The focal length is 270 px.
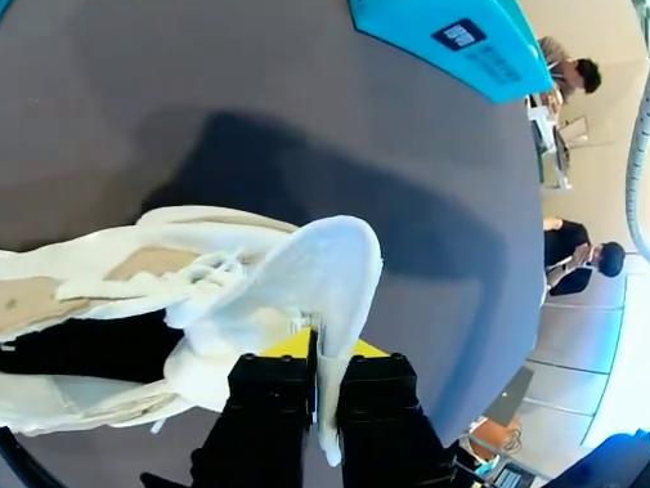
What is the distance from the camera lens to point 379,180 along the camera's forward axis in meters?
0.24

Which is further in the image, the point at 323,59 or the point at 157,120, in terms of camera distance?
the point at 323,59

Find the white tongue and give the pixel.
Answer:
[340,268]

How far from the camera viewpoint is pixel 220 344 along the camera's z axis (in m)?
0.14

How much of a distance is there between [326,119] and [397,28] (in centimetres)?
15.0

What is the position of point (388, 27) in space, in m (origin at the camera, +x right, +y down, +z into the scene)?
(0.069, -0.231, 0.217)

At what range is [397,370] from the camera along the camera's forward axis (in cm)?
8.0

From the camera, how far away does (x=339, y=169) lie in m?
0.22

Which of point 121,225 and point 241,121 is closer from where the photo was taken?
point 121,225

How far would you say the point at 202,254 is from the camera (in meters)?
0.13

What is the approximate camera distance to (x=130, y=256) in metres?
0.12

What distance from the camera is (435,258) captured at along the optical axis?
11.39 inches

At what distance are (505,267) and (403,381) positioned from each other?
0.45 meters

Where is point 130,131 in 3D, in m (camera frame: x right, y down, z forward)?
(-0.127, -0.071, 0.132)

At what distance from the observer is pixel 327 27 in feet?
0.67

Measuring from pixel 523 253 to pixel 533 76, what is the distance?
363 mm

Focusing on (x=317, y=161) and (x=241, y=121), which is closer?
(x=241, y=121)

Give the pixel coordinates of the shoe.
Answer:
[76,345]

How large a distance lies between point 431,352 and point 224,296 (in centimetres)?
27.0
